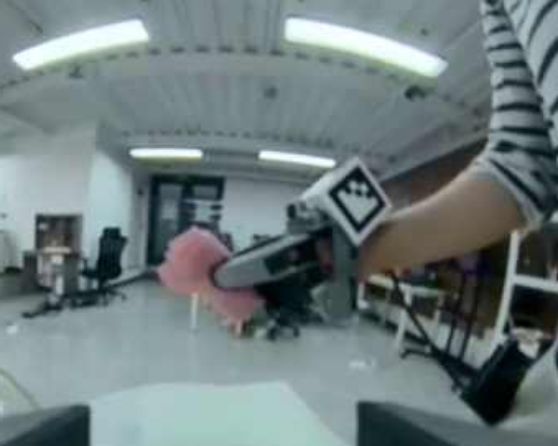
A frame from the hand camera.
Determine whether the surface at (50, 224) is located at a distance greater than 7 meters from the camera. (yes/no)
no
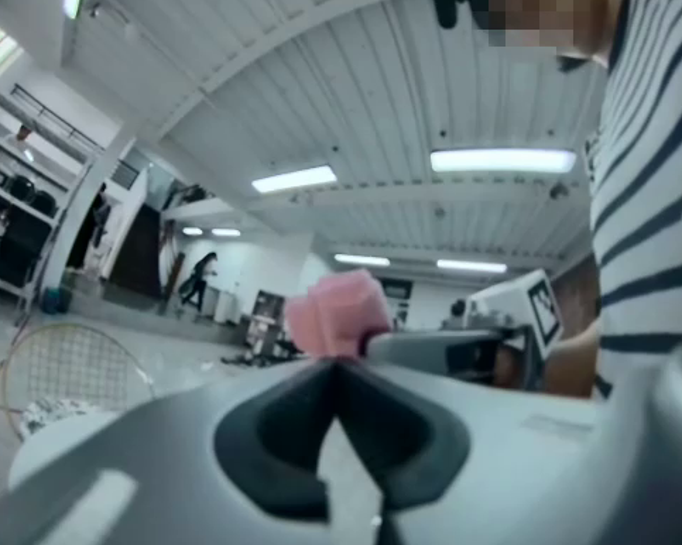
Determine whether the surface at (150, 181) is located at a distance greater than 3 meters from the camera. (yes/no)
yes
